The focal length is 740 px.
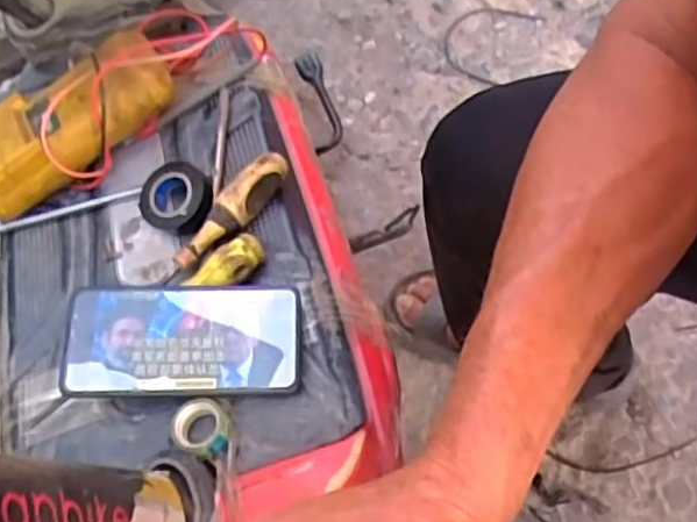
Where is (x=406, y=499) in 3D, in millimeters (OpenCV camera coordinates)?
(22, 88, 283)

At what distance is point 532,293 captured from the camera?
0.316 meters

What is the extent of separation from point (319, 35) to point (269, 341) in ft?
2.564

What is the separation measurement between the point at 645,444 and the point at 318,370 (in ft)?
1.474

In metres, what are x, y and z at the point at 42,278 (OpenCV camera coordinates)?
(-0.247, 0.013, 0.606)

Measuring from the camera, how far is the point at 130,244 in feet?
1.991

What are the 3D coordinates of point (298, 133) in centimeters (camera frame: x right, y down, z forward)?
(-4.5, -11.7, 66.9)

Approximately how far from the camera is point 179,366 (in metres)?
0.522

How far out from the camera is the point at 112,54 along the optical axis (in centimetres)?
61.9

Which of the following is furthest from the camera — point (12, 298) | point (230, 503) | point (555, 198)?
point (12, 298)

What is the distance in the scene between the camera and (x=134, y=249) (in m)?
0.606

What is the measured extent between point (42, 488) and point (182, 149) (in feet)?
1.306

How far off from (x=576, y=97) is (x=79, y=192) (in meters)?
0.453

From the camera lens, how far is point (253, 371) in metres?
0.524

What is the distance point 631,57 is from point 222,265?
12.88 inches

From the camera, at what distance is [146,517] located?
403 millimetres

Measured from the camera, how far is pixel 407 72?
1.119 meters

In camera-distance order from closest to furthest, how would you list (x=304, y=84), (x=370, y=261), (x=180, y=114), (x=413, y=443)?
(x=180, y=114), (x=413, y=443), (x=370, y=261), (x=304, y=84)

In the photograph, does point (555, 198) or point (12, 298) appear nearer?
point (555, 198)

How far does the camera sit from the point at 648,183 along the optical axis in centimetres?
32.6

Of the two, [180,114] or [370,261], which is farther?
[370,261]

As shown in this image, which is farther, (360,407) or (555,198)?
(360,407)

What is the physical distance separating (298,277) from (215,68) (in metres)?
0.245
